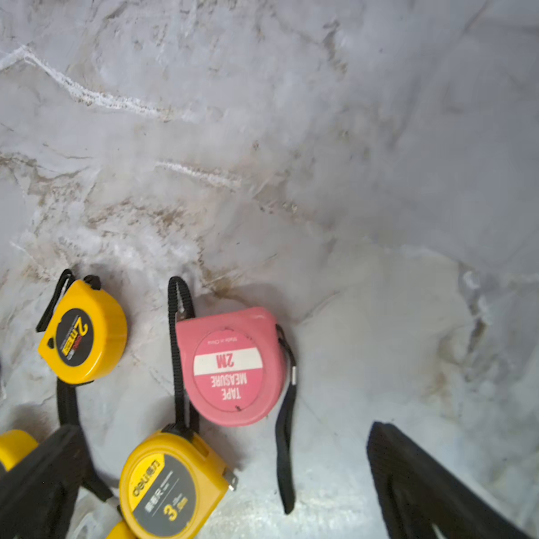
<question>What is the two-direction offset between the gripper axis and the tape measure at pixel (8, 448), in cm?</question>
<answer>Left by 15.7 centimeters, down by 11.5 centimeters</answer>
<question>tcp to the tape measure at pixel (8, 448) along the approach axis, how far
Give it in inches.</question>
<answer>2.9 inches</answer>
